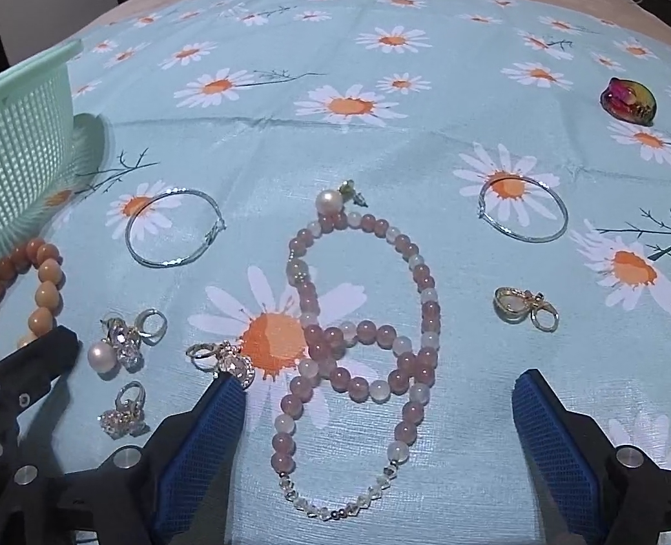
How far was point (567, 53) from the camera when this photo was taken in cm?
28.7

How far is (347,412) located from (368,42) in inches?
11.64

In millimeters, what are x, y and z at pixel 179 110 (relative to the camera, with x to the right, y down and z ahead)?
(-105, -106, 233)

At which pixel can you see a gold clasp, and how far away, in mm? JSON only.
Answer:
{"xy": [527, 308], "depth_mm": 128}

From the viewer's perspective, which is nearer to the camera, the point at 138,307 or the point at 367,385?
the point at 367,385

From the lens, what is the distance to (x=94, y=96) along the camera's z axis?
28.1 centimetres

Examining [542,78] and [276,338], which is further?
[542,78]

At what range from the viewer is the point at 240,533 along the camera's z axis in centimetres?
9.1

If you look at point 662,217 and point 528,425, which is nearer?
point 528,425

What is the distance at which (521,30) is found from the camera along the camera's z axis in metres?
0.33

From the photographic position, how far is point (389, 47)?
0.28m

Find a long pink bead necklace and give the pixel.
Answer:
(362,346)

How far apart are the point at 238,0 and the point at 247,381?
1.801 ft

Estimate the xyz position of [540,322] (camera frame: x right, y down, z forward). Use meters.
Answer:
(0.071, 0.018, 0.124)

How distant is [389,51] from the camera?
276 millimetres

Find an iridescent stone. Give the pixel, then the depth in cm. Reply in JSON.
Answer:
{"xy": [630, 101], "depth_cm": 20.4}

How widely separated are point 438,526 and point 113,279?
150 millimetres

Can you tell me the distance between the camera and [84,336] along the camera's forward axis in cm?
13.3

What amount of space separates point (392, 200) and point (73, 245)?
15.4cm

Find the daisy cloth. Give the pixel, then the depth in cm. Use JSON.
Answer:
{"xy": [440, 55], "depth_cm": 27.0}

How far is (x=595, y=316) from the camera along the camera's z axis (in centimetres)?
12.2
